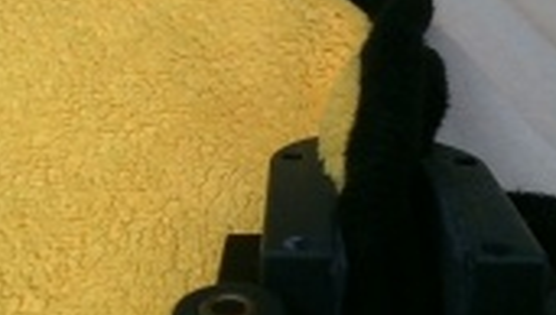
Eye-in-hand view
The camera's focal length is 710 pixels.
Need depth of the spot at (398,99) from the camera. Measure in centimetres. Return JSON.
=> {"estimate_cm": 8.8}
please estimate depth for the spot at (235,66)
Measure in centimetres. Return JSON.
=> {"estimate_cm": 12.3}
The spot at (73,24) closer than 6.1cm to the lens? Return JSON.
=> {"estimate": false}
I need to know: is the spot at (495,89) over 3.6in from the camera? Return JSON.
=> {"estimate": true}
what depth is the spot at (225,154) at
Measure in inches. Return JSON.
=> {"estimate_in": 4.1}
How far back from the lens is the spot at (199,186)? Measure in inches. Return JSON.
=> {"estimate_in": 4.4}
